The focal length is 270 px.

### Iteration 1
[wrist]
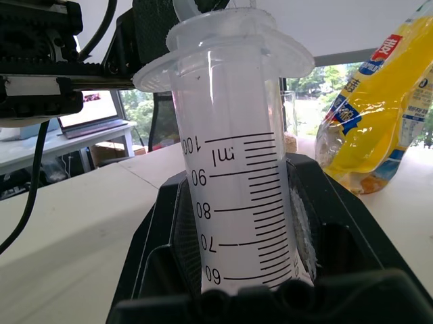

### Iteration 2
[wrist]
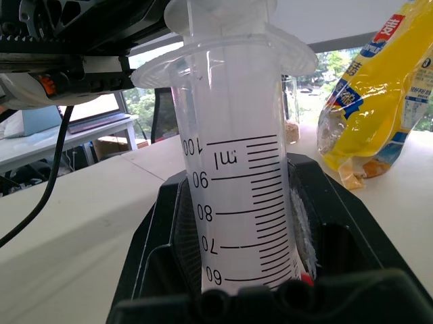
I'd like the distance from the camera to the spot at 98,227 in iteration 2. 32.8 cm
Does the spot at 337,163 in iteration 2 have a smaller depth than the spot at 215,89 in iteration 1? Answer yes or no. no
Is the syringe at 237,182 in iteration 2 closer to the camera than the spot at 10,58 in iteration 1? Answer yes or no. yes
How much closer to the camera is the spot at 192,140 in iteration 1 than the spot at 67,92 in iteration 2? 4.8 cm
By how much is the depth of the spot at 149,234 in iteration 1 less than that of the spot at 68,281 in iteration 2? 17.8 cm
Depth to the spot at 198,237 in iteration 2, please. 8.3 cm
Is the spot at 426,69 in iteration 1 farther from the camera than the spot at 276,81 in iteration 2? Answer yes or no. yes
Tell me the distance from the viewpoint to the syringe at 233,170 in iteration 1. 7.5 cm
